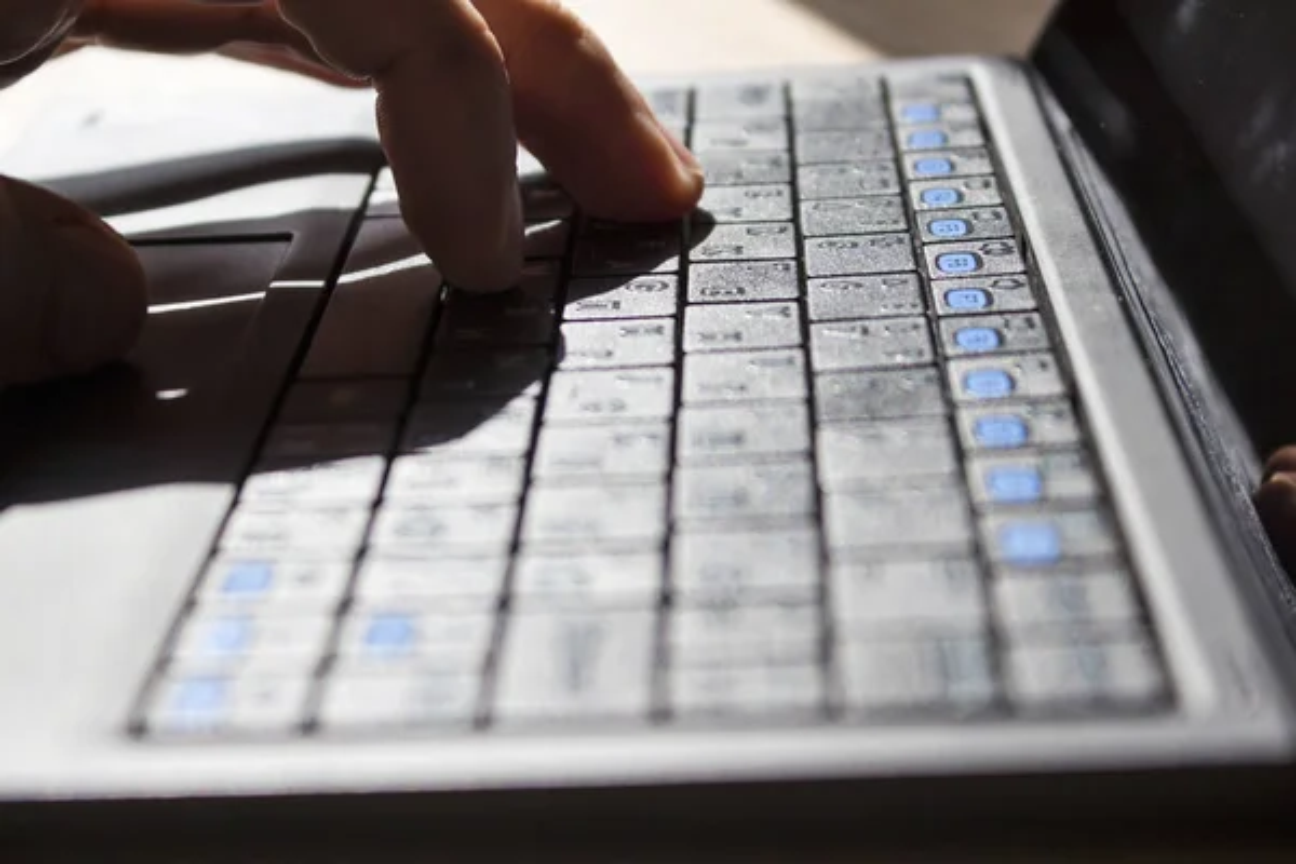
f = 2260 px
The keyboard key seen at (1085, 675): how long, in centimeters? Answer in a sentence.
The real-world length of the keyboard key seen at (1085, 675) comes to approximately 1.5 cm.
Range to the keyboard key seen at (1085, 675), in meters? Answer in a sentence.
The depth of the keyboard key seen at (1085, 675) is 0.220 m.
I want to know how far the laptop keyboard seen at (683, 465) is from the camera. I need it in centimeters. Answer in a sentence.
The range from the camera to the laptop keyboard seen at (683, 465) is 25.3 cm.
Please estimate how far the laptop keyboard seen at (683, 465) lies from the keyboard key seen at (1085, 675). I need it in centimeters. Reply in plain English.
Straight-line distance, the laptop keyboard seen at (683, 465) to the keyboard key seen at (1085, 675): 5.5 cm.
